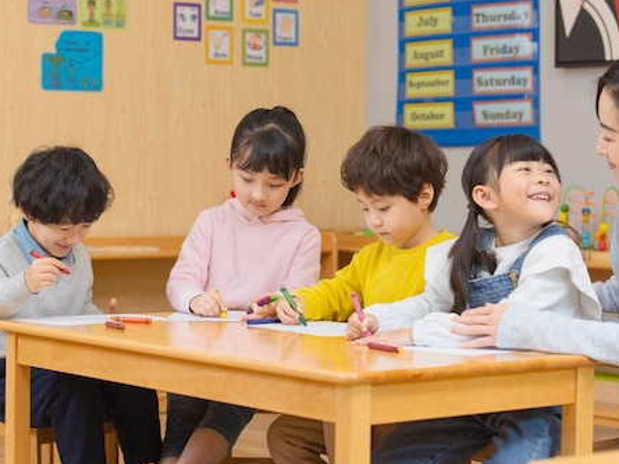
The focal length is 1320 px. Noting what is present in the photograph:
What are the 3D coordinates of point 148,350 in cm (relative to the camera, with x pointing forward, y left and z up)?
(230, 28, -21)

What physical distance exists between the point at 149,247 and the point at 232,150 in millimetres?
1797

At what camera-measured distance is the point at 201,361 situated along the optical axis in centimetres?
218

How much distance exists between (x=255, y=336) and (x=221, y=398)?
32 centimetres

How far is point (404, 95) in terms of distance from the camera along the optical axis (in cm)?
552

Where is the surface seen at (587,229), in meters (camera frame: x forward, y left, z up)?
(4.61, -0.98, 0.01)

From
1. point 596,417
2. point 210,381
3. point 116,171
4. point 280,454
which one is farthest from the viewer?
point 116,171

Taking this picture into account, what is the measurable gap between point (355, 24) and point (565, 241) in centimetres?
348

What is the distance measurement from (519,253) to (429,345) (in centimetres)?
27

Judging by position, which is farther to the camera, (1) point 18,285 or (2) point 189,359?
(1) point 18,285

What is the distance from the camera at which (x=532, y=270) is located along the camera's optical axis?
7.62 feet

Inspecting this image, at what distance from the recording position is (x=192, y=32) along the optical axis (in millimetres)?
5273

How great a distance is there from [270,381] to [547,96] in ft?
10.2

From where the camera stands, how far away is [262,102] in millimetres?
5444

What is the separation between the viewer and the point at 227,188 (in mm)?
5351

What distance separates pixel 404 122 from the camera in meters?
5.53

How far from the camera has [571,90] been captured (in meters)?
4.81

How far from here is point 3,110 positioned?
4.84m

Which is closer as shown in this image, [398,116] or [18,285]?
[18,285]

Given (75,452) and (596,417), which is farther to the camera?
(596,417)

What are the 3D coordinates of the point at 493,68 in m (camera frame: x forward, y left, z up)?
(5.13, -0.72, 0.64)

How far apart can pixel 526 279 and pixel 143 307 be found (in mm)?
3026

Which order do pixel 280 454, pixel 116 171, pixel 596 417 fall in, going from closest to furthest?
pixel 280 454, pixel 596 417, pixel 116 171
